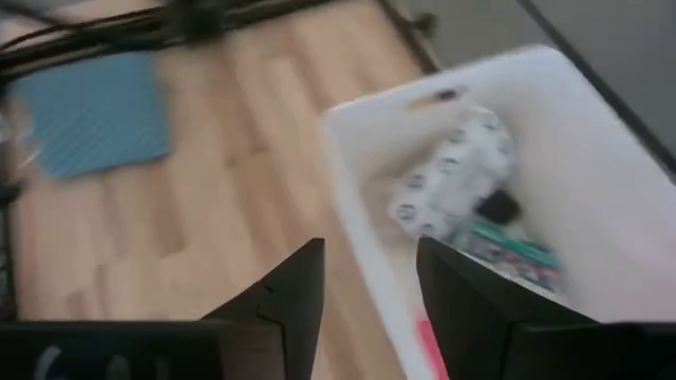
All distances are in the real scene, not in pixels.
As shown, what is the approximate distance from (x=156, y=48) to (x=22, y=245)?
0.412 metres

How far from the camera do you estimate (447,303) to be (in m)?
0.083

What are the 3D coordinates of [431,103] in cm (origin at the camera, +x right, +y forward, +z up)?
(11.3, 41.9, 10.8)

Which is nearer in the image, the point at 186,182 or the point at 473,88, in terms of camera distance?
the point at 473,88

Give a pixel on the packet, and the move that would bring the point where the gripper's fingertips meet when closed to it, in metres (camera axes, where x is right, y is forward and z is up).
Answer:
(454, 173), offset (0.136, 0.327, 0.042)

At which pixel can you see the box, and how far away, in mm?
(508,251), 502 mm

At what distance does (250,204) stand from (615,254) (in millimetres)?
491

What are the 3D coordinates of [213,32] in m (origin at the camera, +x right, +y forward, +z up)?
(-0.248, 0.672, 0.316)

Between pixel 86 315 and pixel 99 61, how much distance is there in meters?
0.404

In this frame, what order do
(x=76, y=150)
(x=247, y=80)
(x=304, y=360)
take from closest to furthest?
1. (x=304, y=360)
2. (x=76, y=150)
3. (x=247, y=80)

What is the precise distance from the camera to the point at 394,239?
52.3 cm

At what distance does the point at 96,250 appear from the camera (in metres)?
0.508

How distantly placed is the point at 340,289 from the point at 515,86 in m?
0.360

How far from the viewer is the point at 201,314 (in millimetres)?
479

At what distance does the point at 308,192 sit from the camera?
0.556 metres

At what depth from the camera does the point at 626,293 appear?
0.400 m

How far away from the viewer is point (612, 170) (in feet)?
1.205

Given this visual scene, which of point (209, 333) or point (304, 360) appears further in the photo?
point (304, 360)

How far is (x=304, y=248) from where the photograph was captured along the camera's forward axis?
0.310ft
